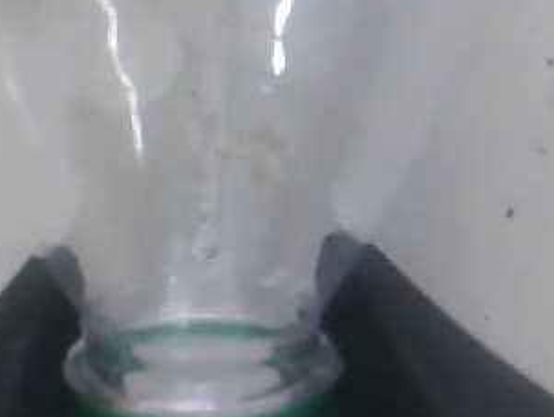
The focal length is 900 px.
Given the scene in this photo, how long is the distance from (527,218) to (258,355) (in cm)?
4.6

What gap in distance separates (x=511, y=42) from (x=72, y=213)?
2.97 inches

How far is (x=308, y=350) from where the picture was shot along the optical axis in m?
0.114

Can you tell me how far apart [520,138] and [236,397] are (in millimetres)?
56

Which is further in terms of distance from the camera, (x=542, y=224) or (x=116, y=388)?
(x=542, y=224)

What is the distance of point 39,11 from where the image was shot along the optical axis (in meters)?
0.148

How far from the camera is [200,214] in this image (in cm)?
14.0

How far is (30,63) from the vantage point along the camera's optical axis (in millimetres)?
150

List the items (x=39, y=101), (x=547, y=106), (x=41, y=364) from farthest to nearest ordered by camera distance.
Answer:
(x=39, y=101)
(x=547, y=106)
(x=41, y=364)

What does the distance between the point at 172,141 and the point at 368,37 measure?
3.5cm

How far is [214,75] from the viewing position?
0.140 metres

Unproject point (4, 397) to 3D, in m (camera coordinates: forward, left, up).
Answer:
(0.087, 0.026, -0.018)

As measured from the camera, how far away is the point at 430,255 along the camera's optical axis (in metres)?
0.137

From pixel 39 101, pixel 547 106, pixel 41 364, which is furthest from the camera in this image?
pixel 39 101

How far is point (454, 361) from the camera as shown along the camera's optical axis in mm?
96

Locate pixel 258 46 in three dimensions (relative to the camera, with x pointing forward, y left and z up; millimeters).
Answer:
(137, 3, 25)

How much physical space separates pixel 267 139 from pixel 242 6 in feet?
0.069

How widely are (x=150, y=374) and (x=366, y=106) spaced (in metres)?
0.053

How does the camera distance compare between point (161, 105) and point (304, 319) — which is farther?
point (161, 105)

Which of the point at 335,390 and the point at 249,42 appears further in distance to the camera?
the point at 249,42

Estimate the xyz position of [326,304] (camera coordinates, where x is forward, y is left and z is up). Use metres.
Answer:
(0.120, -0.006, -0.012)

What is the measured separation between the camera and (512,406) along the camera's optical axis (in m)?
0.088

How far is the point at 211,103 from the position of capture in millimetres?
140
